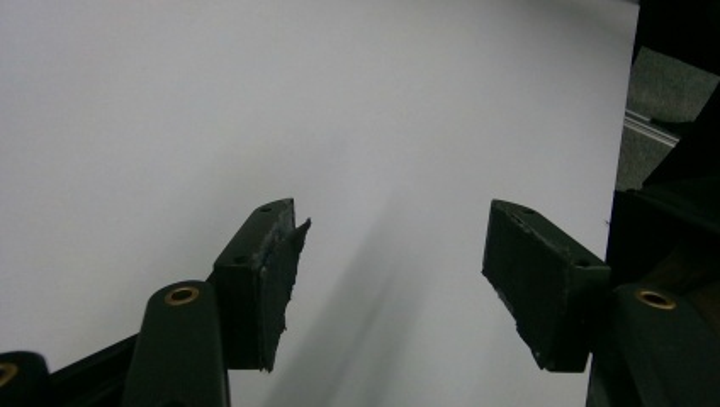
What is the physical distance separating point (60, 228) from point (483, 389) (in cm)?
20.4

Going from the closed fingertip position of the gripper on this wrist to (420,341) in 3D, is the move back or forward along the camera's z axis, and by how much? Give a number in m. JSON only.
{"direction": "forward", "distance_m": 0.050}

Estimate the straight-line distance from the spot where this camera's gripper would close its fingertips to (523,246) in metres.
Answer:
0.040

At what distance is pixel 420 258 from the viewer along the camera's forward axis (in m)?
0.183

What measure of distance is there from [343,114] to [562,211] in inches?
5.51

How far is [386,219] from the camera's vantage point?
0.192 metres

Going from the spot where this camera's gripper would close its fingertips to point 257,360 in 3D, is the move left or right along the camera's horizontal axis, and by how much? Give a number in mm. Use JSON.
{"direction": "left", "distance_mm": 31}

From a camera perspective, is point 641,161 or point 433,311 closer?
point 433,311

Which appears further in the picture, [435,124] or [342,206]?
[435,124]

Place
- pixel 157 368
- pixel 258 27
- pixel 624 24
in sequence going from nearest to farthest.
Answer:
pixel 157 368, pixel 258 27, pixel 624 24

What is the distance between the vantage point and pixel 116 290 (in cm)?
15.8

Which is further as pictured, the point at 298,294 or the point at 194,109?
the point at 194,109

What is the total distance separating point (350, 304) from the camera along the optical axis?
0.167 metres

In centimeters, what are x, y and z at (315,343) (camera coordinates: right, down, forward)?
(-1.8, 6.0, 15.7)

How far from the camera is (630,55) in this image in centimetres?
30.1

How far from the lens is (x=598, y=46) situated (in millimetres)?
300

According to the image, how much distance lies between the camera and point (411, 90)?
0.245 m

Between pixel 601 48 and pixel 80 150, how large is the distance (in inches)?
14.81

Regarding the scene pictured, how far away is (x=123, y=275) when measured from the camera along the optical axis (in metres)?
0.162

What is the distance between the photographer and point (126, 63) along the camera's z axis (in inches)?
8.99

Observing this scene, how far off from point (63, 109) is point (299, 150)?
0.134 meters

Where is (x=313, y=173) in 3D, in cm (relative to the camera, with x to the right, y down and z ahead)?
(-2.5, -1.6, 20.2)

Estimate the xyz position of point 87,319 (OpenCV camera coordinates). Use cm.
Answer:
(-11.2, 4.8, 15.1)

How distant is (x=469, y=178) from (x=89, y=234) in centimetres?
19.6

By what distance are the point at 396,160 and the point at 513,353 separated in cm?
11.5

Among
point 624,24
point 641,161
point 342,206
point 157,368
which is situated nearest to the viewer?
point 157,368

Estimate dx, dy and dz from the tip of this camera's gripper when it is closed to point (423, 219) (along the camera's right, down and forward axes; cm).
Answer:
(2.4, 0.2, 8.3)
